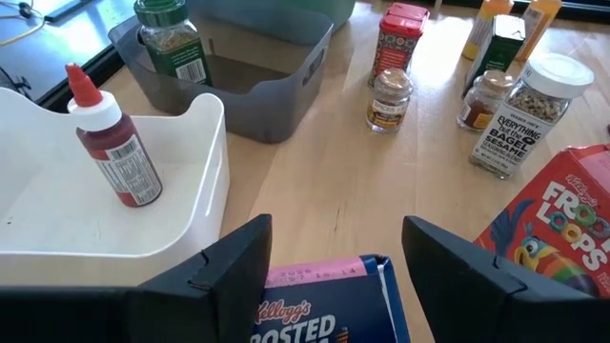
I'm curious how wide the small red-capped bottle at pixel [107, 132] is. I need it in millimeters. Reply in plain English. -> The span of the small red-capped bottle at pixel [107, 132] from edge to edge is 35 millimeters.
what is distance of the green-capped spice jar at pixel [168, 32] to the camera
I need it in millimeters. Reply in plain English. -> The camera sees the green-capped spice jar at pixel [168, 32] at a depth of 281 millimeters.
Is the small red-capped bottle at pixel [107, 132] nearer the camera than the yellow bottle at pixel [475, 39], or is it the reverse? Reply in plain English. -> Between the yellow bottle at pixel [475, 39] and the small red-capped bottle at pixel [107, 132], the nearer to the camera turns out to be the small red-capped bottle.
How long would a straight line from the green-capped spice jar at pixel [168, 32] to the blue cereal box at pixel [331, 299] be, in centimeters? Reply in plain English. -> The vector from the green-capped spice jar at pixel [168, 32] to the blue cereal box at pixel [331, 299] has a length of 28.3 centimeters.
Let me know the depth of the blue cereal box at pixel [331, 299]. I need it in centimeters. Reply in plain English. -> The camera is separated from the blue cereal box at pixel [331, 299] by 10.0 centimeters.
